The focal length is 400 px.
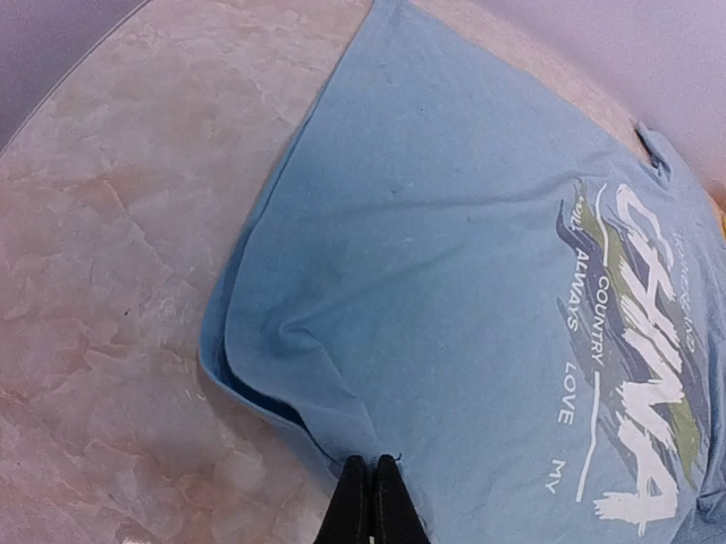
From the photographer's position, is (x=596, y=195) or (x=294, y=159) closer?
(x=294, y=159)

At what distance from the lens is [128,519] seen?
0.468 feet

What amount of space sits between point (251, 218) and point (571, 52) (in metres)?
0.484

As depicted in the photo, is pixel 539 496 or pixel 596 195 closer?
pixel 539 496

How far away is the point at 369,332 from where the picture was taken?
21.5 cm

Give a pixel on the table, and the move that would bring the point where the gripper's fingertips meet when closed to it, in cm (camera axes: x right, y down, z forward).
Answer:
(102,249), offset (-13.9, -6.3, 8.6)

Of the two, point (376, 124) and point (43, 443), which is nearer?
point (43, 443)

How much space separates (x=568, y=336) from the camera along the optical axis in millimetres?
259

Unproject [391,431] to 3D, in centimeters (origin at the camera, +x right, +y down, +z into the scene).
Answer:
(1.5, 8.3, 19.9)

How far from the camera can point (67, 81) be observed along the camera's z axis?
20.1 centimetres

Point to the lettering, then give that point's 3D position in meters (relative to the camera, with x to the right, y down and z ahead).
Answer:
(648, 391), at (0.242, 0.101, 0.272)

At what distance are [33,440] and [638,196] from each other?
542mm

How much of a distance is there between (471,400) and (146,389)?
17.5 cm

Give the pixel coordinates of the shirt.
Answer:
(454, 227)

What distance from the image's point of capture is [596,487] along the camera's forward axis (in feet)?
0.736

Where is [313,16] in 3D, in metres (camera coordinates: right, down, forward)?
(-0.043, -0.217, 0.291)

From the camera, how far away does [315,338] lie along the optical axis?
20.4 cm

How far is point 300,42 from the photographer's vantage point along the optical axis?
0.899 ft

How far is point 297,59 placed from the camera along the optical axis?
0.266 metres

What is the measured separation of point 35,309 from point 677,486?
496 mm
